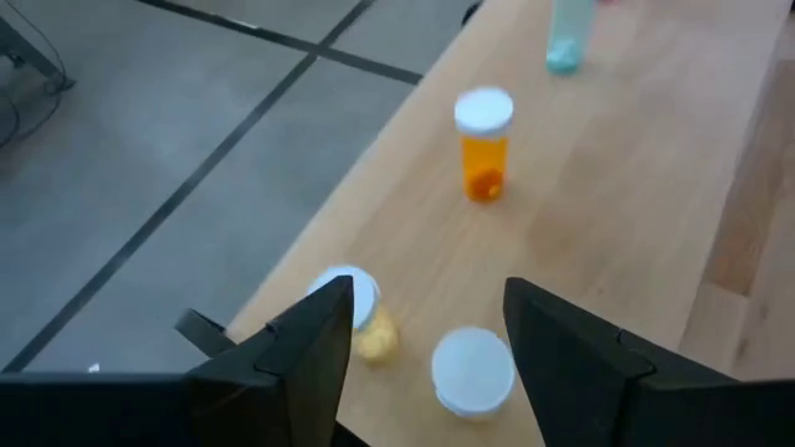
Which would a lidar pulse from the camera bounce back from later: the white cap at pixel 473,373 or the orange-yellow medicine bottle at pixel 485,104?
The orange-yellow medicine bottle
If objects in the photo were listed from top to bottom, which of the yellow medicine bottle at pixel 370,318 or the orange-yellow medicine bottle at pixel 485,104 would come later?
The yellow medicine bottle
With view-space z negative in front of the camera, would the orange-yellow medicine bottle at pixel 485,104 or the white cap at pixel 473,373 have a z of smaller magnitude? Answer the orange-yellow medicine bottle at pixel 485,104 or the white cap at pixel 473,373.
The white cap
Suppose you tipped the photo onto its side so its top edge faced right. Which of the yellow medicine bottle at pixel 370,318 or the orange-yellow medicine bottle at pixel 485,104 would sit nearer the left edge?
The yellow medicine bottle
